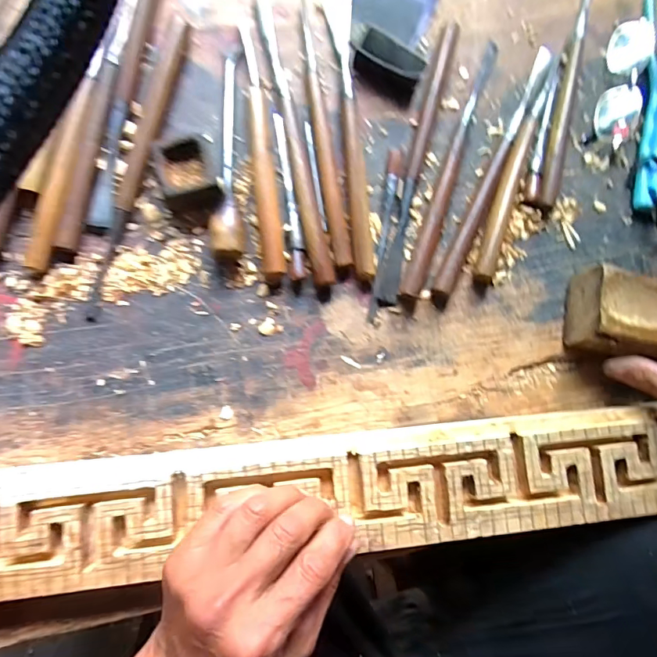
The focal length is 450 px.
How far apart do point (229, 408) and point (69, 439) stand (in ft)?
0.397

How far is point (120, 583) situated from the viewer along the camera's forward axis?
303 mm

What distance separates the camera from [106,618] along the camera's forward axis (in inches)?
13.01

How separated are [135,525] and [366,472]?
0.164 meters

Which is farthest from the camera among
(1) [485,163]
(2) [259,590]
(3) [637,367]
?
(1) [485,163]

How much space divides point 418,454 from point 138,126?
0.347 m

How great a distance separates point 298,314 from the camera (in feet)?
1.220

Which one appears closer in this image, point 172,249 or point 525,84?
point 172,249

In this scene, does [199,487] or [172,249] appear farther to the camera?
[172,249]

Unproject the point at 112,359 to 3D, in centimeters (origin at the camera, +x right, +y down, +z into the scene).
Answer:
(-16.9, 2.4, 35.2)

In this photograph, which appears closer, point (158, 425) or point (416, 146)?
point (158, 425)

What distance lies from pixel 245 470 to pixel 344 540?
0.087 m

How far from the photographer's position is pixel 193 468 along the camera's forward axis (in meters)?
0.321

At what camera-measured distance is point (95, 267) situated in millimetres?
359

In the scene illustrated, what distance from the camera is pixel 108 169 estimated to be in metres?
0.364

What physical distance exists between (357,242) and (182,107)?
187mm

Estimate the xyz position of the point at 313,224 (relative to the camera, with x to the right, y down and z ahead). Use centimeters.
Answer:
(-1.3, -8.5, 36.9)

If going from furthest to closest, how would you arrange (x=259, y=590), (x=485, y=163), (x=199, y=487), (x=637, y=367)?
1. (x=485, y=163)
2. (x=637, y=367)
3. (x=199, y=487)
4. (x=259, y=590)

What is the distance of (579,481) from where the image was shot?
0.348m

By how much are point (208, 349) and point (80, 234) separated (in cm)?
13.6

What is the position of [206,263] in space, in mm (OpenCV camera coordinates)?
(-101, -53, 370)

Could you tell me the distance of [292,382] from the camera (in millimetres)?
364

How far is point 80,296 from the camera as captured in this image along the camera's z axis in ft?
1.165
